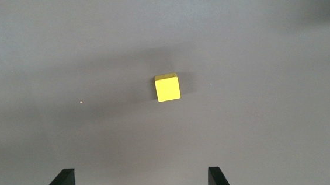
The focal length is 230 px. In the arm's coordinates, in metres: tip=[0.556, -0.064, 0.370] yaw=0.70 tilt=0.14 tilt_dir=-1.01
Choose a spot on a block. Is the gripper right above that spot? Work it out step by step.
Block: pixel (167, 88)
Spot straight below the gripper: (153, 74)
Gap right in the picture ≈ 0.029 m
Gap up in the picture ≈ -0.021 m
Picture right, in the arm's axes = (cos(yaw), sin(yaw)) = (cos(0.70), sin(0.70)) = (0.765, 0.644)
Picture up, in the arm's axes = (-sin(yaw), cos(yaw)) = (-0.644, 0.765)
Move = gap right × picture right + gap up × picture up = 0.029 × (0.765, 0.644) + (-0.021) × (-0.644, 0.765) = (0.036, 0.003) m
New position = tip + move = (0.556, -0.064) + (0.036, 0.003) = (0.592, -0.061) m
Distance to move = √(0.036² + 0.003²) = 0.036 m
Lined up (within 0.02 m)? 0.036 ≥ 0.02, so no
